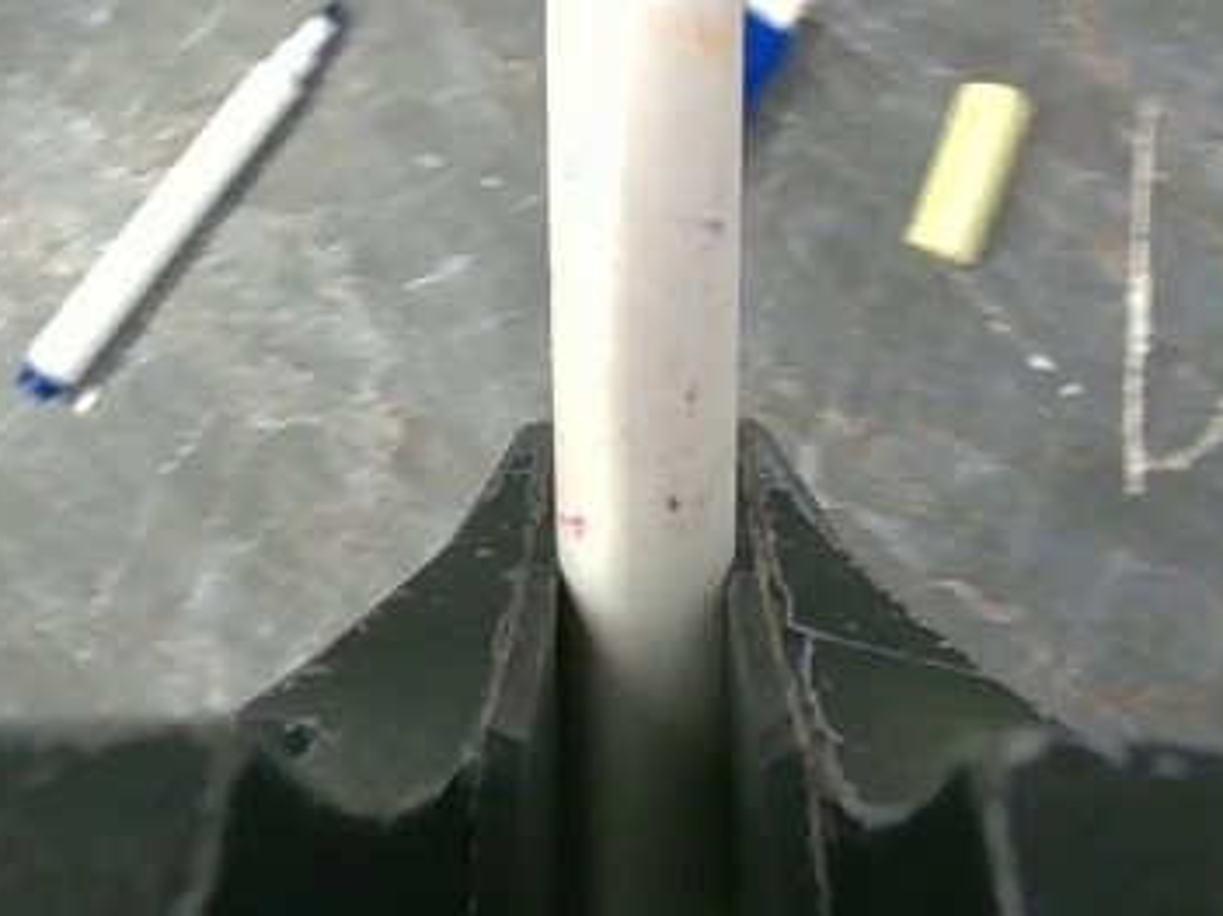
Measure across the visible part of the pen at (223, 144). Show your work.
Actual span ~ 8.7 cm
Edges: (29, 395), (333, 5)
Apparent span = sqrt((333 - 29)**2 + (395 - 5)**2) = 494 px
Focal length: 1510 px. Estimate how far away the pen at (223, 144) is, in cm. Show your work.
Distance = focal length * actual span / apparent span = 1510 * 8.7 / 494 = 26.6 cm
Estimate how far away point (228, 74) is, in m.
0.272
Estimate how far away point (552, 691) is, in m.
0.094
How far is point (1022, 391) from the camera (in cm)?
26.6
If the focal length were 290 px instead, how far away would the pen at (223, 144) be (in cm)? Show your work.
Distance = focal length * actual span / apparent span = 290 * 8.7 / 494 = 5.1 cm
